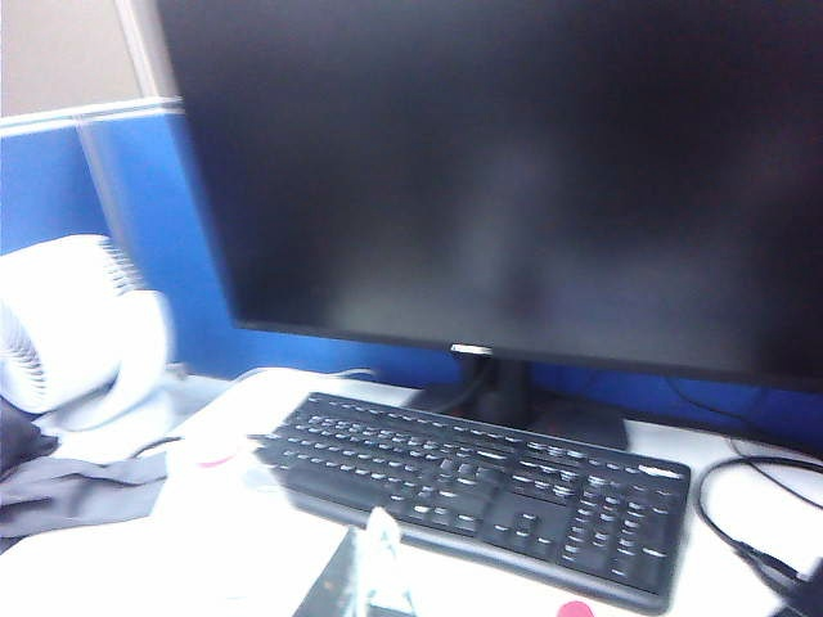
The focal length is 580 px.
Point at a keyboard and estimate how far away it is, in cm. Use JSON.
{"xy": [581, 517], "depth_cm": 50.1}
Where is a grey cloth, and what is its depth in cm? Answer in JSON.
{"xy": [46, 494], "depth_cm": 60.0}
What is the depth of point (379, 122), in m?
0.501
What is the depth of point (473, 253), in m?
0.517
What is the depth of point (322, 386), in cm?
82.7
